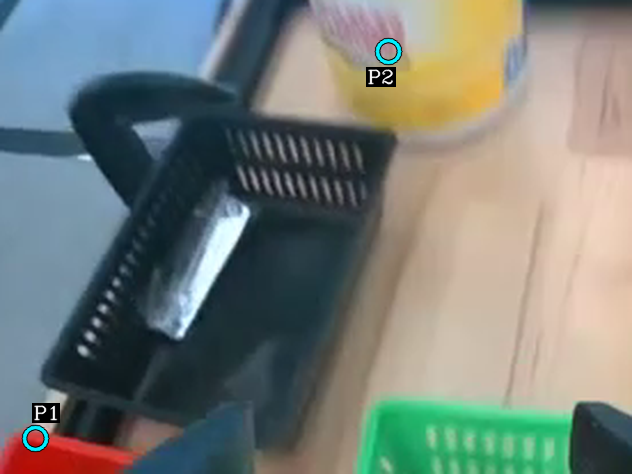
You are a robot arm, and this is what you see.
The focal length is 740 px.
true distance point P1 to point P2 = 22 cm
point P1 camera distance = 29 cm
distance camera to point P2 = 35 cm
